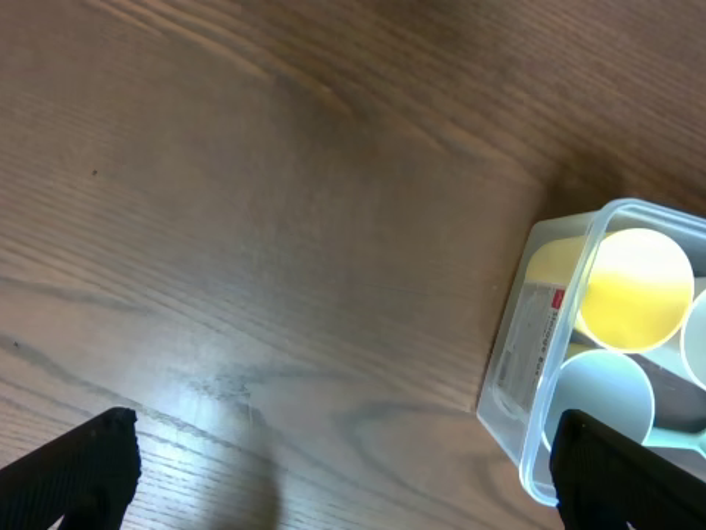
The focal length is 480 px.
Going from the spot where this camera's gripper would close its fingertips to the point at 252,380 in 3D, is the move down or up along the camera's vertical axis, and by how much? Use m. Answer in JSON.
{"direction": "down", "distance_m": 0.051}

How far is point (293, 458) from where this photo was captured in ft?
1.166

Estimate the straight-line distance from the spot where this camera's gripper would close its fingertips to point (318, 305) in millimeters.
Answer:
257

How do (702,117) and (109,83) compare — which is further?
(702,117)

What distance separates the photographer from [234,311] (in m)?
0.342

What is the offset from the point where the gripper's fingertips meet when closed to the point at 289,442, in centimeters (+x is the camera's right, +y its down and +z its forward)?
(-4.4, 9.8, 25.9)

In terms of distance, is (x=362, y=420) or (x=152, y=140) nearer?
(x=152, y=140)

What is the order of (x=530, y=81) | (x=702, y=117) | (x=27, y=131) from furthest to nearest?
(x=702, y=117)
(x=530, y=81)
(x=27, y=131)

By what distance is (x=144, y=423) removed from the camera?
33.7 centimetres

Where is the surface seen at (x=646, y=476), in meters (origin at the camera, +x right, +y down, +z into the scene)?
(0.041, 0.030, 0.068)

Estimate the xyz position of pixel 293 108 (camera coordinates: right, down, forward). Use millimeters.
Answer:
(-43, -111, 339)

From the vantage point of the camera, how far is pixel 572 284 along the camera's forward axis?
0.277 metres

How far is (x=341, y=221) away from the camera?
350mm

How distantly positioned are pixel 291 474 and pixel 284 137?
24.8 cm

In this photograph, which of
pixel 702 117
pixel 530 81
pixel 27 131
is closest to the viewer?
pixel 27 131

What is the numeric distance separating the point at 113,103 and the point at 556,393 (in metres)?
0.350

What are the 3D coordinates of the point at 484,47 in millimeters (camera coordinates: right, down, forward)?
(98, -162, 358)

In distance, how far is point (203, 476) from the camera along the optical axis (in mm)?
346

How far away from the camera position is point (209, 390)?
342mm

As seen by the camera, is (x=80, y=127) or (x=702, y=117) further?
(x=702, y=117)

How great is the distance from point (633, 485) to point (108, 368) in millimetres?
339

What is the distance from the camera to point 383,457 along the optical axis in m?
0.367

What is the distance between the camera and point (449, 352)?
1.214ft

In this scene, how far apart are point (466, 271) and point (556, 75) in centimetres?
16.5

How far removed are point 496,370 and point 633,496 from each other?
11.85 inches

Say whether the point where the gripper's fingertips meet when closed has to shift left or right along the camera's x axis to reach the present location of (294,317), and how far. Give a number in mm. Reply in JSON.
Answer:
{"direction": "left", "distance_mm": 39}
